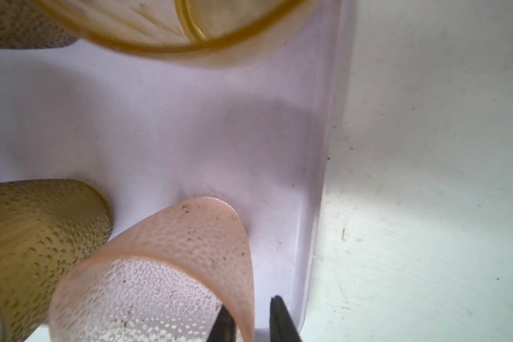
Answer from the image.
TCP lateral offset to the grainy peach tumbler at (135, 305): 56 mm to the left.
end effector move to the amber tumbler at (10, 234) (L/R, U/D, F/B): 96 mm to the left; 27 mm up; 12 mm forward.
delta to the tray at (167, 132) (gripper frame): 49 mm to the left; 48 mm up; 71 mm forward.
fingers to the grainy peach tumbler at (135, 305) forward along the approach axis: 12 mm.
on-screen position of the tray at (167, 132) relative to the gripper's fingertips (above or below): Above.
